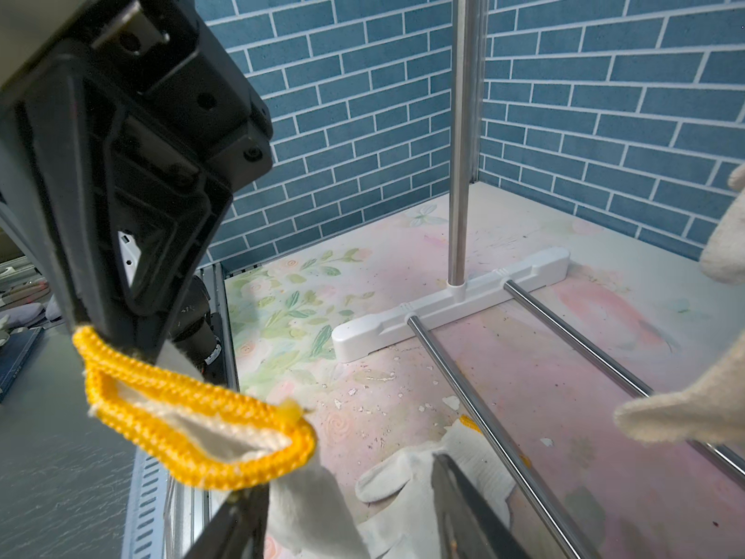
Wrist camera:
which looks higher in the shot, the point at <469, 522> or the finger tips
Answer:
the finger tips
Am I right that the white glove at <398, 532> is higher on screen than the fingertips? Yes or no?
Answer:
no
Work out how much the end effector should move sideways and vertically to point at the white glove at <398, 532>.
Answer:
right: 5.0 centimeters, down: 22.6 centimeters
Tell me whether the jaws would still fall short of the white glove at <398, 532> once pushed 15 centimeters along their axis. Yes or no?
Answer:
no
